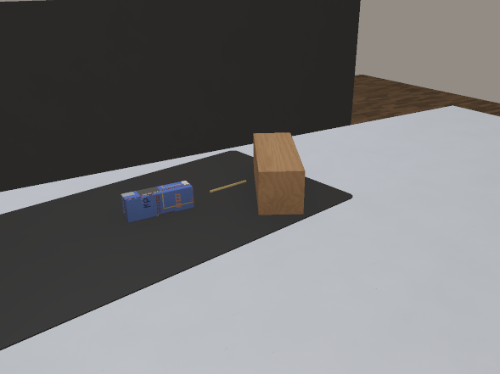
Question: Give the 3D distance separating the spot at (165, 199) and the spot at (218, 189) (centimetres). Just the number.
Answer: 9.3

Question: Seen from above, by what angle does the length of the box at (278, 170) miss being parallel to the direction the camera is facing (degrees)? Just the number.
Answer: 2

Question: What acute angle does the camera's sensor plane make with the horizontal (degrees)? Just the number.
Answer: 67

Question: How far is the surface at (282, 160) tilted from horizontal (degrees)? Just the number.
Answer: 0

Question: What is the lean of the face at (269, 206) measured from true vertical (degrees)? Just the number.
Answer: 0

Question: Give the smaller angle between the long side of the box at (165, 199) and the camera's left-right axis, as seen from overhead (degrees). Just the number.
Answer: 29

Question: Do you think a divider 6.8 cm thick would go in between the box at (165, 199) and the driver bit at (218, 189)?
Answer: No.

